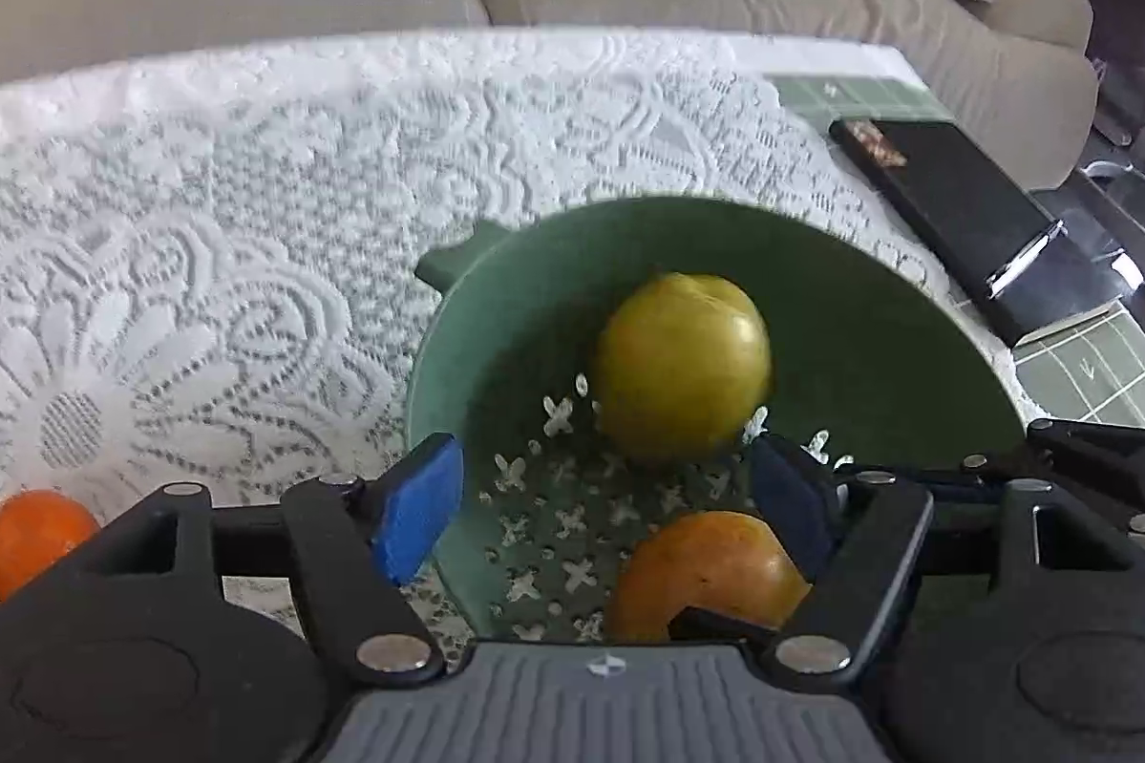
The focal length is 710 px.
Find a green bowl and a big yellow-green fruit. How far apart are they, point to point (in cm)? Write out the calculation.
Green bowl: at (875, 373), depth ≈ 25.9 cm
Big yellow-green fruit: at (684, 356), depth ≈ 22.7 cm
Gap in the image plane ≈ 7.9 cm
Depth gap = 25.9 − 22.7 = 3.2 cm
Distance = √(gap in the image plane² + depth gap²) = √(7.9² + 3.2²) = 8.5 cm
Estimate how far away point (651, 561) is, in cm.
19.0
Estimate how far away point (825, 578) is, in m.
0.077
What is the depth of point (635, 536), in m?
0.245
